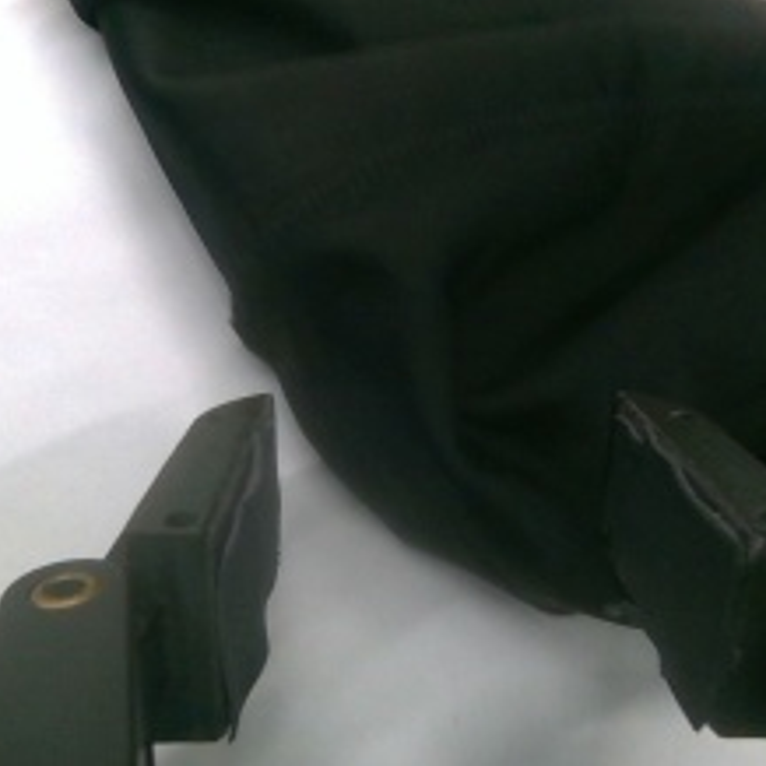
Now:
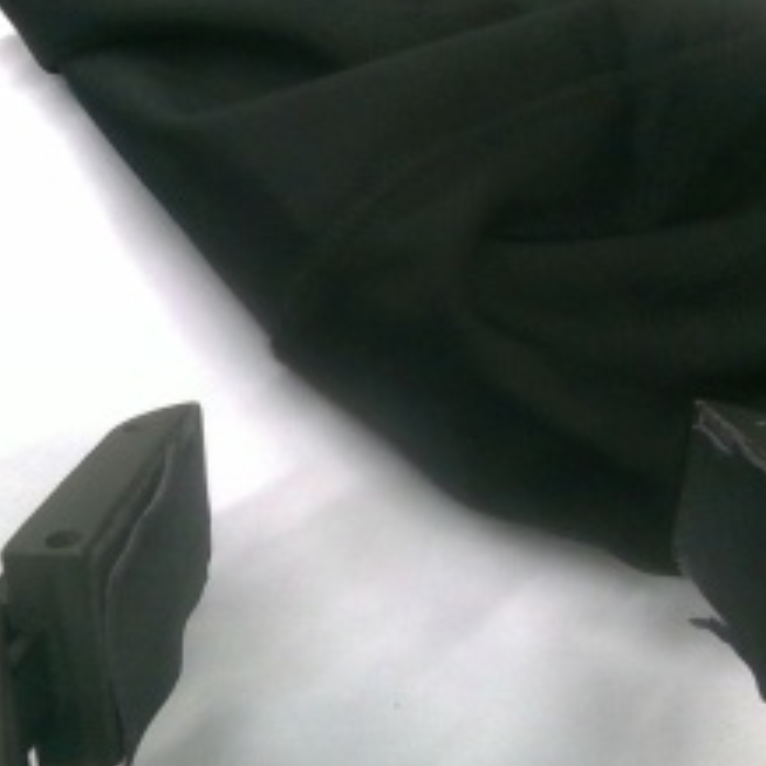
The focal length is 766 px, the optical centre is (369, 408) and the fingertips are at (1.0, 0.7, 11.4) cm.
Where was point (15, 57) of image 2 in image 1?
[39, 12]
